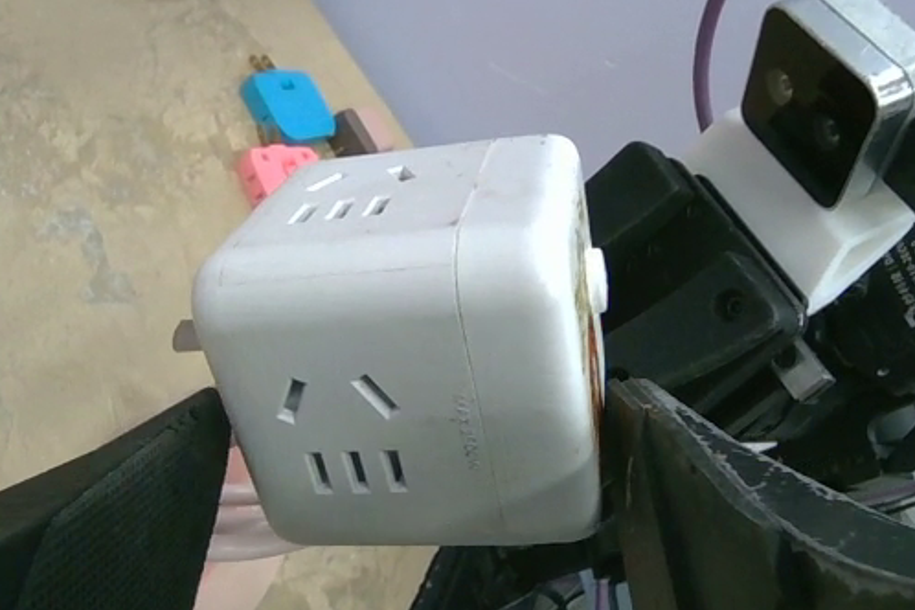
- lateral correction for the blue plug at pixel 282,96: 12.3 centimeters to the left
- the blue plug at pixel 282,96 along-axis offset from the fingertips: 37.6 centimeters
